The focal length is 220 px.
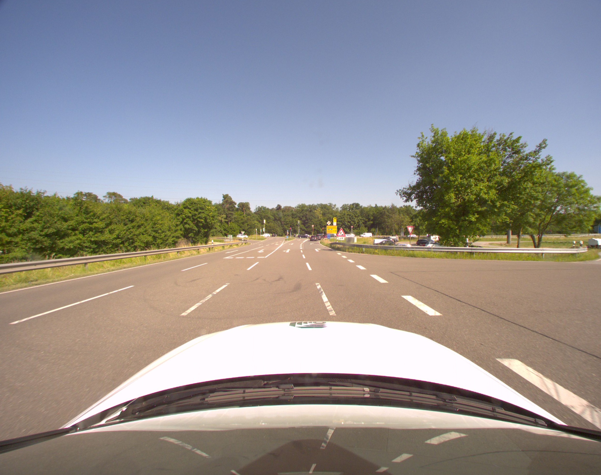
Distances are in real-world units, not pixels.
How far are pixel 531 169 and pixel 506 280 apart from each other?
12867 millimetres

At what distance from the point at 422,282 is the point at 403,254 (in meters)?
10.3

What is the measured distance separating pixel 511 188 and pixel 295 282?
60.1ft

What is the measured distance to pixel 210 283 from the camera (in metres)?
7.59

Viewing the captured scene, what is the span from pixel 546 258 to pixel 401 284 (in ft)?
46.8

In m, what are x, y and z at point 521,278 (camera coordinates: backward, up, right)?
(-7.78, -1.43, 7.51)

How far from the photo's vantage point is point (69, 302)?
17.9 ft

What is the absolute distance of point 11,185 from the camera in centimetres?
1592

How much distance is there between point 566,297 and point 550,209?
29006mm

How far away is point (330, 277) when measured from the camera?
8249 millimetres

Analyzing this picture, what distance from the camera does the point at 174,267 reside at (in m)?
12.1

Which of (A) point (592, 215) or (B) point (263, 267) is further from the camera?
(A) point (592, 215)

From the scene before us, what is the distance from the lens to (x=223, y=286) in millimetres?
7025

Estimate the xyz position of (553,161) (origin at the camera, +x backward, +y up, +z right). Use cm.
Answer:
(-1401, 457, 1547)

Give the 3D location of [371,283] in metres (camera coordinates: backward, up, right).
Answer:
(-7.25, -1.49, 2.16)

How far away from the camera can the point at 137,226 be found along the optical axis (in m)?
26.1

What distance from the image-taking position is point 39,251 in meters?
16.6

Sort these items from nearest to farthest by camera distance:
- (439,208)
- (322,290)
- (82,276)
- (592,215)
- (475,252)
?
(322,290) < (82,276) < (475,252) < (439,208) < (592,215)

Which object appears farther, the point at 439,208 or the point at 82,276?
the point at 439,208

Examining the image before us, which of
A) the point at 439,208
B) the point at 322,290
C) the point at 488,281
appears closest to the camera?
the point at 322,290

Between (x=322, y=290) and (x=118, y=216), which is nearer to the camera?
(x=322, y=290)

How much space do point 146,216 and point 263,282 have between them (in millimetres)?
28507

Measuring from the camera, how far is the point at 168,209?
57.2 meters
